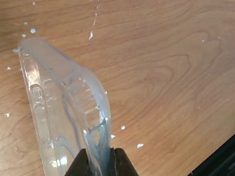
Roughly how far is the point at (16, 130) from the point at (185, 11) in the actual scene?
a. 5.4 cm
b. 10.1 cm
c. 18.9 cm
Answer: c
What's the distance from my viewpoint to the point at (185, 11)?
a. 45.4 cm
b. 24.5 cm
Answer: b
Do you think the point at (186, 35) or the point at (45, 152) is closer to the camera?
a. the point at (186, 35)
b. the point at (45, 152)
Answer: b
